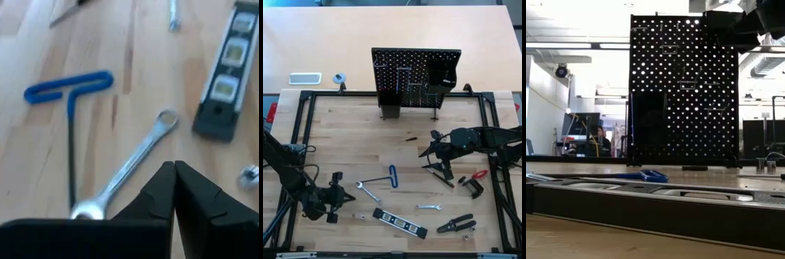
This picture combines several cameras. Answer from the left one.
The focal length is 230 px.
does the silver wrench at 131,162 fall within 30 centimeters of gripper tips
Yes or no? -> Yes
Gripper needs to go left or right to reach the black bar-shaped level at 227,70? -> Looks like right.
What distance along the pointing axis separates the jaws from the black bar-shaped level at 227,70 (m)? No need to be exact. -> The black bar-shaped level at 227,70 is 0.17 meters ahead.
